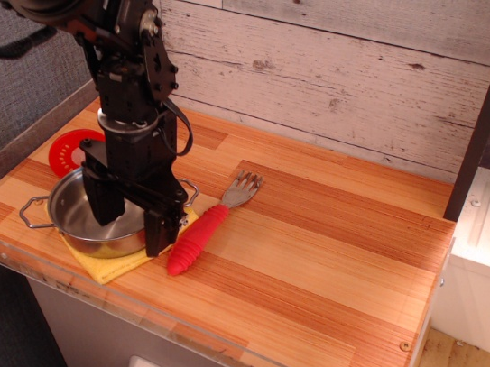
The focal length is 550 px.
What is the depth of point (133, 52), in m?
0.312
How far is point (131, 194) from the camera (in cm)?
40.6
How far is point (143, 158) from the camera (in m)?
0.380
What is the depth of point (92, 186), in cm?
41.5
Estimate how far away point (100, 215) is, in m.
0.436
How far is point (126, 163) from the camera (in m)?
0.377
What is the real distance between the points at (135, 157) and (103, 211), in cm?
8.3
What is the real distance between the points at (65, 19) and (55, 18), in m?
0.004
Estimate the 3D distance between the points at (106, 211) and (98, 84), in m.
0.125
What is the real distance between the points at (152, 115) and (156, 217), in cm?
7.0
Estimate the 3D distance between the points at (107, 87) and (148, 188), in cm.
7.5
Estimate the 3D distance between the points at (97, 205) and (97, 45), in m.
0.144
